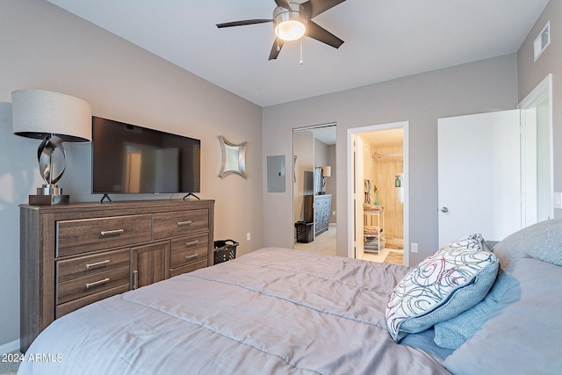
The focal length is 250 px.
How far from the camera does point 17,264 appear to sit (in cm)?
189

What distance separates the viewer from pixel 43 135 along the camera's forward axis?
192 centimetres

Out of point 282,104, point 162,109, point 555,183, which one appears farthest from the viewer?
point 282,104

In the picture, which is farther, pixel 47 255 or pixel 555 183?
pixel 555 183

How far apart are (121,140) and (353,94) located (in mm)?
3155

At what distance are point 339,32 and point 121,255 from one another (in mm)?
2845

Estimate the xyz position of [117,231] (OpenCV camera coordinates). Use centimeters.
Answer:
(-131, 35, 200)

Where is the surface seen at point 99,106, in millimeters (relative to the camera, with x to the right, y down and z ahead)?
(-1727, -770, 2367)

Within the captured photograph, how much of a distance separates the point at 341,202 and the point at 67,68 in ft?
11.7

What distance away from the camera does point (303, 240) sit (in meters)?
4.43

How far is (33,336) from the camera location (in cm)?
165

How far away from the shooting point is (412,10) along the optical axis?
84.7 inches

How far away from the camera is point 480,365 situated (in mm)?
614

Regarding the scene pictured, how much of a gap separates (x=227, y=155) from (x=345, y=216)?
2.07 m

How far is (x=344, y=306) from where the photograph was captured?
112 cm

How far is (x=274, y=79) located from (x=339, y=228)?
2.44 meters

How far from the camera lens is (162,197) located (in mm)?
2965

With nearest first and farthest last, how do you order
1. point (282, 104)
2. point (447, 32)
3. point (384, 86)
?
point (447, 32), point (384, 86), point (282, 104)

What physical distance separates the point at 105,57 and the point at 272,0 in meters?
1.71

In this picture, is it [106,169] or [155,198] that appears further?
[155,198]

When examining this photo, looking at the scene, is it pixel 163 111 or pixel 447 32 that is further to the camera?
pixel 163 111

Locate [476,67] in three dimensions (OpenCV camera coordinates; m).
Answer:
(2.36, -1.45, 3.00)

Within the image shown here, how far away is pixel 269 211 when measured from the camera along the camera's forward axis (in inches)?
181
